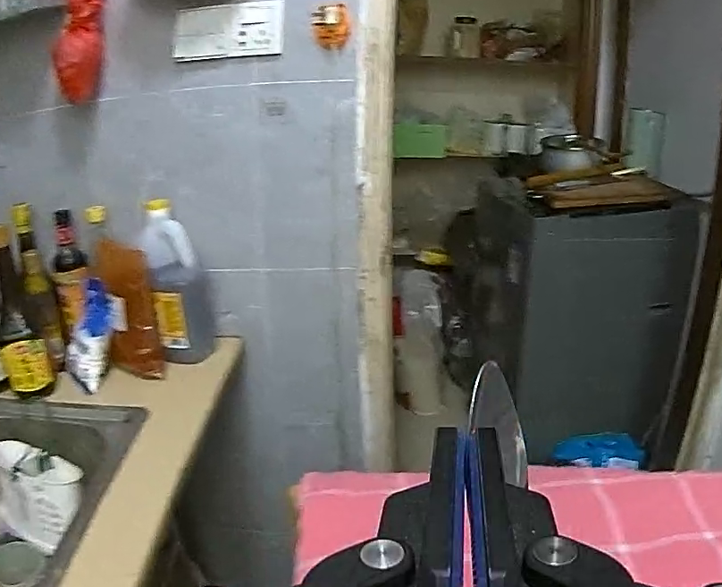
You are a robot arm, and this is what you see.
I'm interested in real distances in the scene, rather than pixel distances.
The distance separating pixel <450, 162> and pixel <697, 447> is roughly 144.1 cm.
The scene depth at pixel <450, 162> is 210.7 cm.
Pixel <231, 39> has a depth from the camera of 76.5 cm.
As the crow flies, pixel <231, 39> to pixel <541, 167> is 109.7 cm.
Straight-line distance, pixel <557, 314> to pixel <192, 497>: 95.7 cm.
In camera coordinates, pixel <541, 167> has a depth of 156.8 cm.
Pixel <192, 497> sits 107.0 cm from the camera.
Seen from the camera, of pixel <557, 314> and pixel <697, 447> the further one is pixel <557, 314>.
